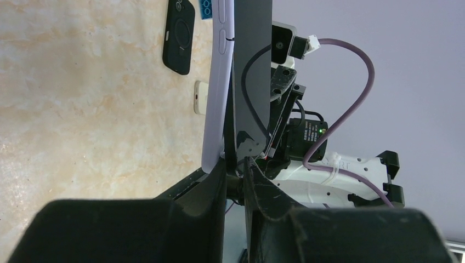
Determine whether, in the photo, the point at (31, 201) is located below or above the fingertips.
below
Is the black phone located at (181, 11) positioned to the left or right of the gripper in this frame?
left
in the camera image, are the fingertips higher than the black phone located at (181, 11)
no
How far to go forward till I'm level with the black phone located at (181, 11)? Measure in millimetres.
394
